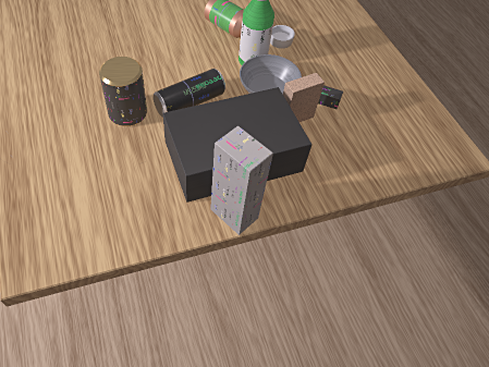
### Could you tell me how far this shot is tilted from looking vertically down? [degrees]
~35°

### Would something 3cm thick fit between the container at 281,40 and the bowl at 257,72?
Yes

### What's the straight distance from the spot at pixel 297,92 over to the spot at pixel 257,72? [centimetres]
~16cm

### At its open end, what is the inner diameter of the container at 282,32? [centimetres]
~5cm

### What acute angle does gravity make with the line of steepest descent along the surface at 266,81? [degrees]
~89°

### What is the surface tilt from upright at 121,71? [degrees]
~90°

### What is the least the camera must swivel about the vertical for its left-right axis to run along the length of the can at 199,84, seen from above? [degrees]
~34°

